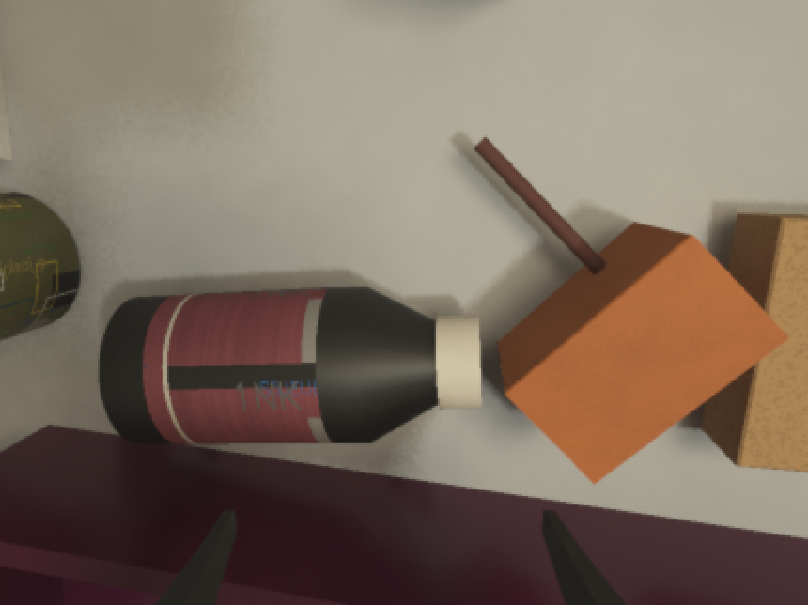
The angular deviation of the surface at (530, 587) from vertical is 0°.
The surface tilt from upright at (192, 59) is 90°.
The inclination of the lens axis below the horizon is 78°.
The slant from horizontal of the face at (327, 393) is 3°.
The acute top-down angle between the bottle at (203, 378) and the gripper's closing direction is 3°.
